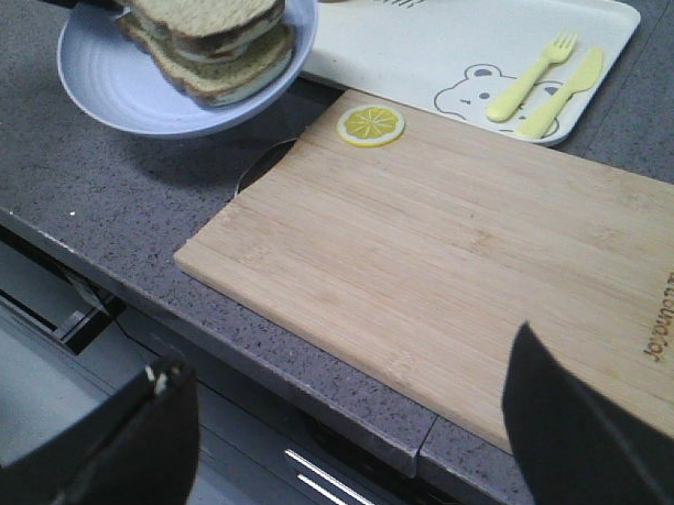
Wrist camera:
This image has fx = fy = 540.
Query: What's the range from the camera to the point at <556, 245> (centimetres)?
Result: About 37.2 cm from the camera.
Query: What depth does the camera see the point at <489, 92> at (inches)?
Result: 20.2 in, roughly.
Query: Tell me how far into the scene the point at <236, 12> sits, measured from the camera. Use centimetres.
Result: Depth: 41.1 cm.
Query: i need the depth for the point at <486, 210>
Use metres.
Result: Approximately 0.399 m.
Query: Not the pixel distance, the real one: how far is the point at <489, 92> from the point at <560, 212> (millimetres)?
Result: About 174 mm.
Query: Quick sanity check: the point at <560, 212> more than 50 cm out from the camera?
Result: no
